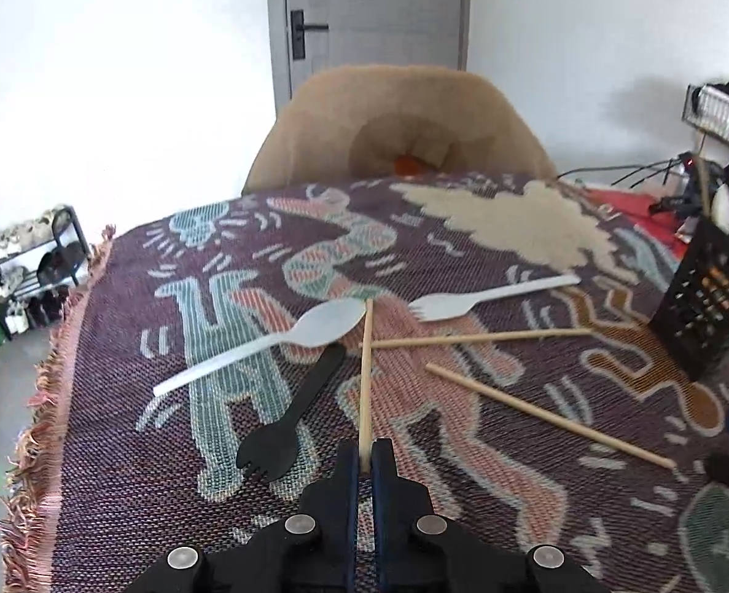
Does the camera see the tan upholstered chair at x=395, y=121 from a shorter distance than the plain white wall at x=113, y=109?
yes
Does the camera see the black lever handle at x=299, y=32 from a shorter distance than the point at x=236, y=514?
no
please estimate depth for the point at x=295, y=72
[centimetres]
About 138.9 cm.
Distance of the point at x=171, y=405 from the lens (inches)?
Roughly 8.4 in.
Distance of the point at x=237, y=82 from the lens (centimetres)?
Looks like 134.2 cm.
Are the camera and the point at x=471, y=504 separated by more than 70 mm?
yes
